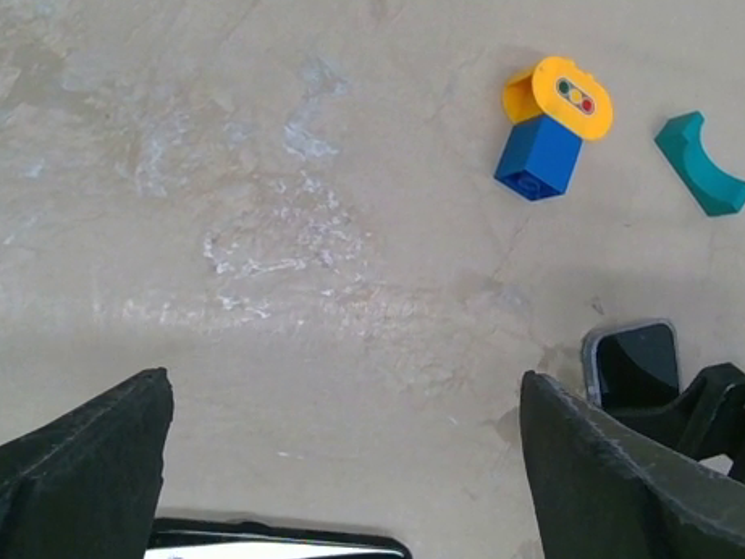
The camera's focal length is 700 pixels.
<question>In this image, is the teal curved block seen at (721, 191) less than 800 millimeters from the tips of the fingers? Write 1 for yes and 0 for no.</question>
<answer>1</answer>
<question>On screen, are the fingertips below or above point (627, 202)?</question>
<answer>below</answer>
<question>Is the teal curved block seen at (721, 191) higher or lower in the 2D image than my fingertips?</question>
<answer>higher</answer>
